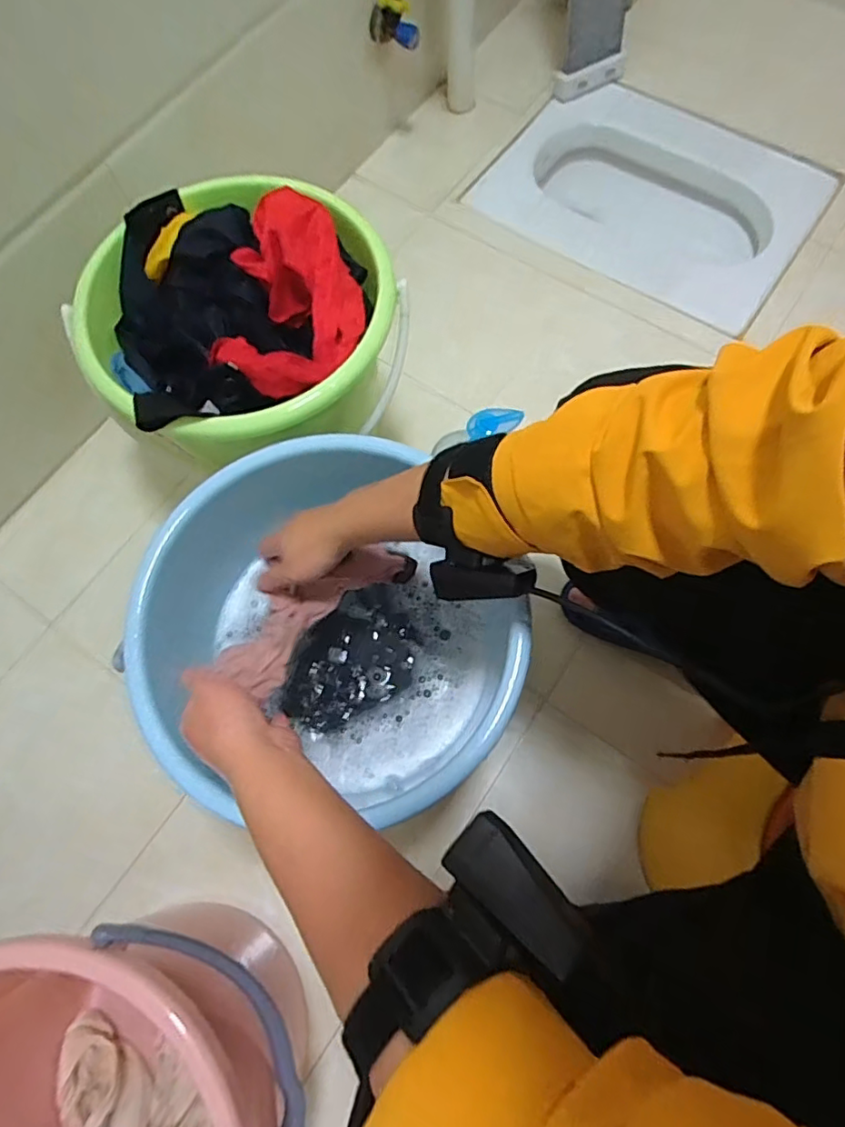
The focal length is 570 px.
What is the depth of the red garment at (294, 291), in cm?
60.0
